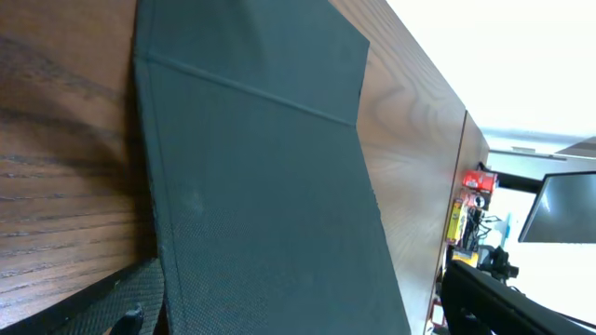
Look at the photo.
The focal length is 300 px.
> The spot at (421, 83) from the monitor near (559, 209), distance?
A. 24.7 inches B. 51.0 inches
B
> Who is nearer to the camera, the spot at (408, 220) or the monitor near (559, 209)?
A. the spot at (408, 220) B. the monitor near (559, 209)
A
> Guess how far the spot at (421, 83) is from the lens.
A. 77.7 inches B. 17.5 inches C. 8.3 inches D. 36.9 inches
B
